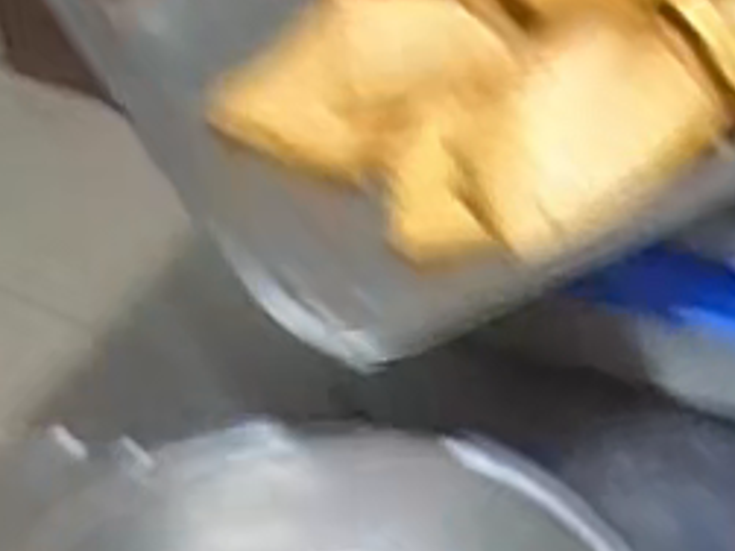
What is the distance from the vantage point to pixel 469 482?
2.211 ft

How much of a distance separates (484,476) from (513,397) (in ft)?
0.339

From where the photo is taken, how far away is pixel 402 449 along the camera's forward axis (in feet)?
2.225

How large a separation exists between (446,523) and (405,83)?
0.594 ft

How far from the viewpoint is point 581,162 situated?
633 millimetres

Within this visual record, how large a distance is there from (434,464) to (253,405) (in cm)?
12.8

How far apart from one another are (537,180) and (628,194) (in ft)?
0.117

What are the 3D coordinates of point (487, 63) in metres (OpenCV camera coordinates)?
(0.050, -0.088, 0.682)

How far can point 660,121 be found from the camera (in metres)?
0.632

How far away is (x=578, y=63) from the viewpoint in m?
0.641

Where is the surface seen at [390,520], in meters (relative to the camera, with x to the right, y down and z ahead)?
(0.010, 0.099, 0.674)

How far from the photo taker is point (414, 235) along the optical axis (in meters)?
0.641

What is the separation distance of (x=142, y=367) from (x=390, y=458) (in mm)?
154

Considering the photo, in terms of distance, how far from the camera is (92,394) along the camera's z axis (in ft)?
2.536

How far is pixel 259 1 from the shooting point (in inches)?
30.03

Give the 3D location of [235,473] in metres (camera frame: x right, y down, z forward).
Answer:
(-0.052, 0.079, 0.672)

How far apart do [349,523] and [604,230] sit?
0.159m

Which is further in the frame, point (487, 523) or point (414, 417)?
point (414, 417)

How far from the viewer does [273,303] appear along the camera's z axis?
583 millimetres

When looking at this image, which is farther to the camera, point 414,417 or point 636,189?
point 414,417
